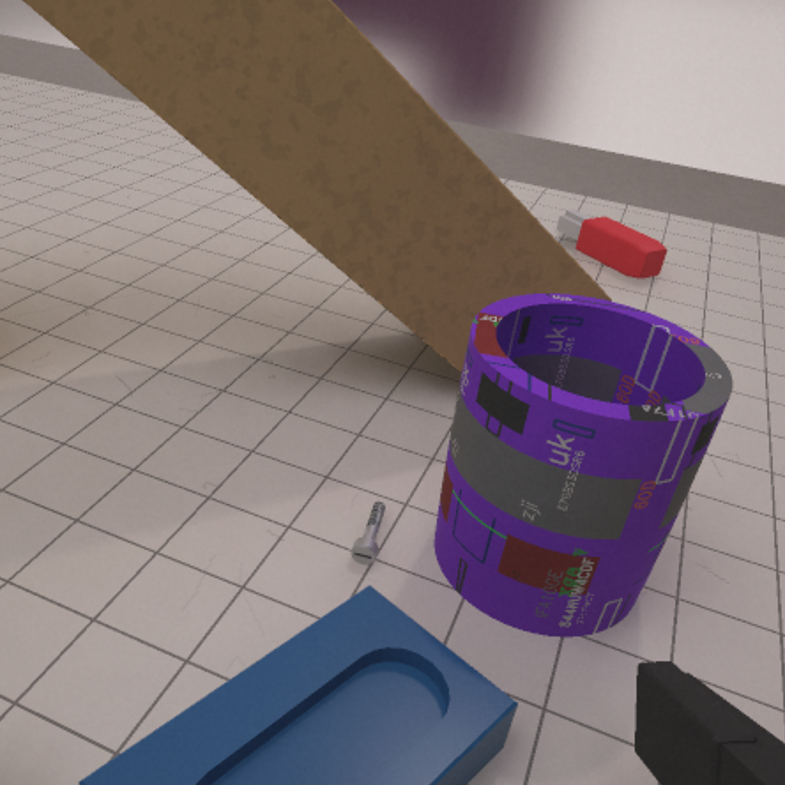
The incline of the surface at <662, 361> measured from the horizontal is 90°.
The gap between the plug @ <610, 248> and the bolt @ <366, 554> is 19.5 cm.
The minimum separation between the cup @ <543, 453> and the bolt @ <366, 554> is 1.2 cm.
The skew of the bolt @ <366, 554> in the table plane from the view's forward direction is 7°.
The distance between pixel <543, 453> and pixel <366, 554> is 5.1 cm.
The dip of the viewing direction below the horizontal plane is 32°.
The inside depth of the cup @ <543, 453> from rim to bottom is 4.7 cm.
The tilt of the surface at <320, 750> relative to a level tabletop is 0°.
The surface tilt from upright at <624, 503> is 1°.
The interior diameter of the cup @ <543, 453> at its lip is 4.0 cm.
